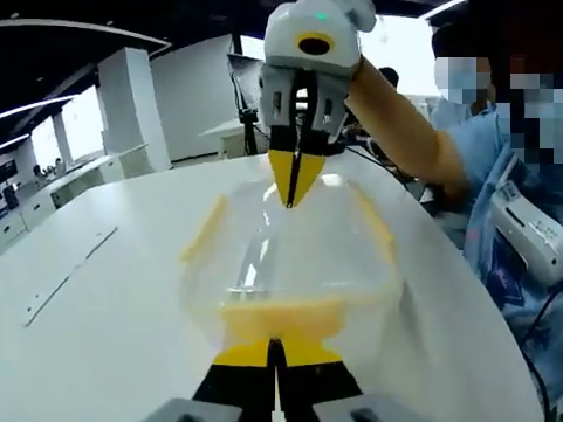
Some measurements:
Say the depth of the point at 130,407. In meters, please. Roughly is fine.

0.12 meters.

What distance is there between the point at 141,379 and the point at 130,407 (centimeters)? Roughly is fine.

My estimate is 3 centimeters.

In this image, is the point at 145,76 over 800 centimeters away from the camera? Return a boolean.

False

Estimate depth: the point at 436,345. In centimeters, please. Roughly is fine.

It's 14 centimeters away.

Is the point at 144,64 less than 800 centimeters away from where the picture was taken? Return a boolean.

True

